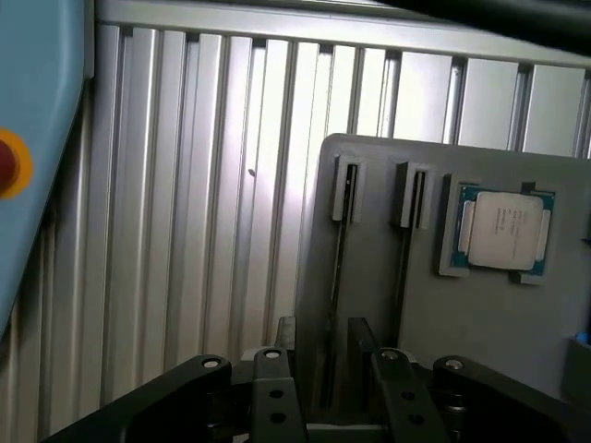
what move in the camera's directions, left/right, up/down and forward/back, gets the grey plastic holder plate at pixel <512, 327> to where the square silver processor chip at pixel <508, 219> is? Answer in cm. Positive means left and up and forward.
[+1.3, +6.5, -1.8]
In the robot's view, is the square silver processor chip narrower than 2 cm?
Nope.
